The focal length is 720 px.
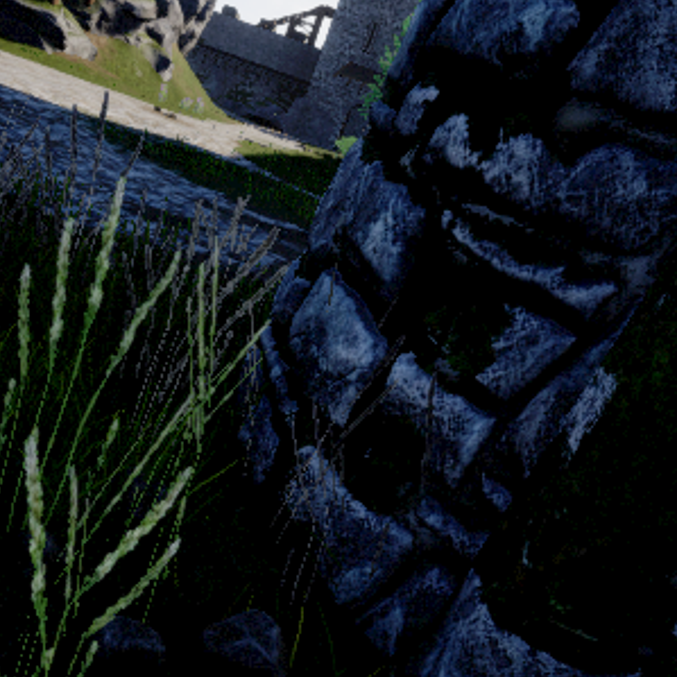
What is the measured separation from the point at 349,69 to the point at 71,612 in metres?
64.9

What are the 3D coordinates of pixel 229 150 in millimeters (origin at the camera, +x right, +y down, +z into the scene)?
(-3043, -4786, 20289)

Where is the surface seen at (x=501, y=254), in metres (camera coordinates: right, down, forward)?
(0.52, -0.25, 2.73)

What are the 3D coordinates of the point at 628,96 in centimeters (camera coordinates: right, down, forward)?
(84, -69, 261)

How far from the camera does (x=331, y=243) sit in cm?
376

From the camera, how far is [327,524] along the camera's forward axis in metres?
2.90

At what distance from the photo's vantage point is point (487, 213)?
2808 millimetres

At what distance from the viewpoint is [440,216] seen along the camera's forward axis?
9.76 feet

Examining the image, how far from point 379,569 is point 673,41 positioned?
1882 mm

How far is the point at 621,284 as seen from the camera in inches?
97.2

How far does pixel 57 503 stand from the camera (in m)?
2.51

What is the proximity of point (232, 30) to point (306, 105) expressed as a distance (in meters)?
9.78

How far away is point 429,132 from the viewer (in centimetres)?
323

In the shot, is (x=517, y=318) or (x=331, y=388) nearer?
(x=517, y=318)

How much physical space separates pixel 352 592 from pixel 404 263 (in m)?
1.30

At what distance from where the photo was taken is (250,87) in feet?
223

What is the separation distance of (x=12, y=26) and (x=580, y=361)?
29.1 metres

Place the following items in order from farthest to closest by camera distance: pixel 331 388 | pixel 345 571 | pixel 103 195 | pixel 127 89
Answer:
1. pixel 127 89
2. pixel 103 195
3. pixel 331 388
4. pixel 345 571

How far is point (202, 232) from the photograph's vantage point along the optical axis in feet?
30.3

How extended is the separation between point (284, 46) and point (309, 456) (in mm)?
68229

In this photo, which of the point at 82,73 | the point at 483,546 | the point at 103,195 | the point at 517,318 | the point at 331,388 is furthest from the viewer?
the point at 82,73

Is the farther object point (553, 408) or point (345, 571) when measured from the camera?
point (345, 571)

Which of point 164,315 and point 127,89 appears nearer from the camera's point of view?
point 164,315
